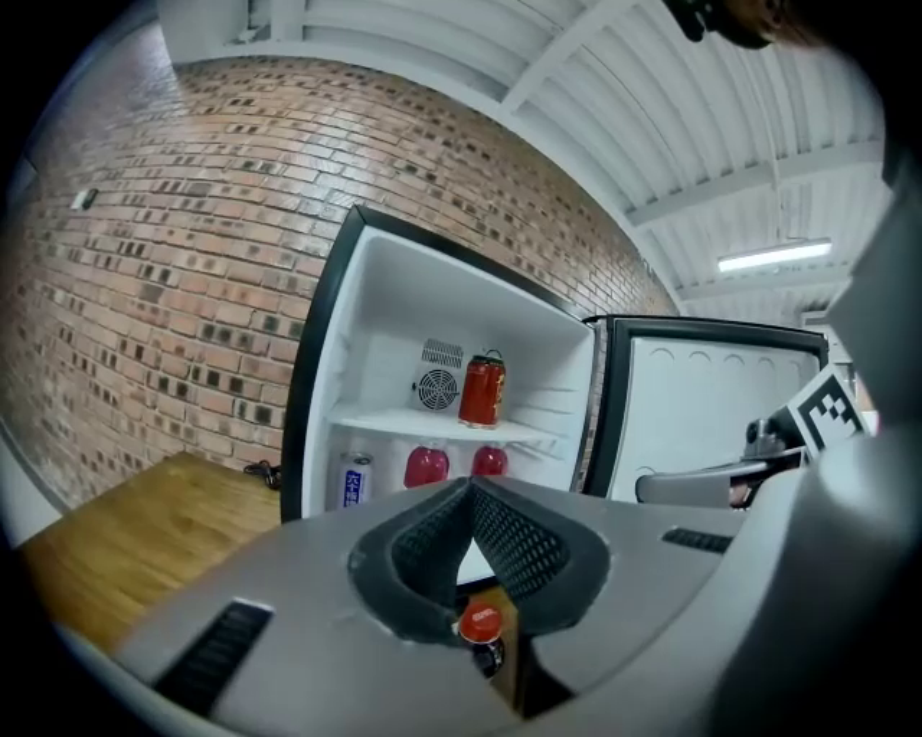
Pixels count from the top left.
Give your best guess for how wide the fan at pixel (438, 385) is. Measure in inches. about 3.3 inches
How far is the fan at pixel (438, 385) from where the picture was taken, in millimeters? about 439 millimeters
